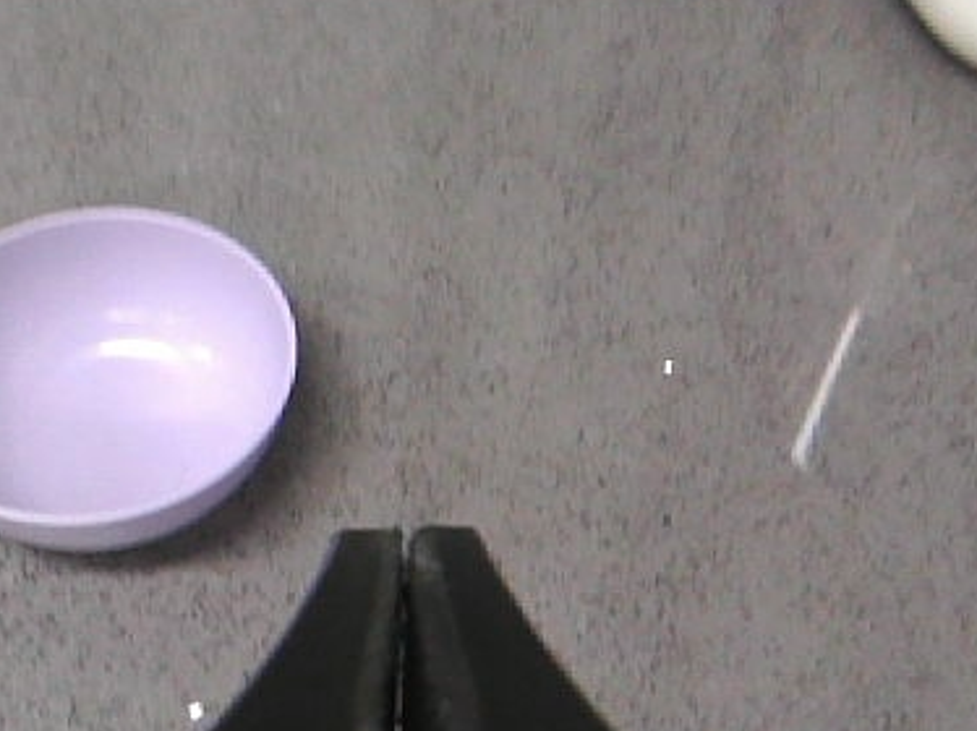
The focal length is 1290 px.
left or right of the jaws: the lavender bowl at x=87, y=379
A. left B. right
A. left
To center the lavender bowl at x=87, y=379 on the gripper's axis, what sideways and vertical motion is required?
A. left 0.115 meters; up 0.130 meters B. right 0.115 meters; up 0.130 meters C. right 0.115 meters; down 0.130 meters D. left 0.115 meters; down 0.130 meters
D. left 0.115 meters; down 0.130 meters
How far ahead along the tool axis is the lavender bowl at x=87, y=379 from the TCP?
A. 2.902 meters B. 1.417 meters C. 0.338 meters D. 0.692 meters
C. 0.338 meters
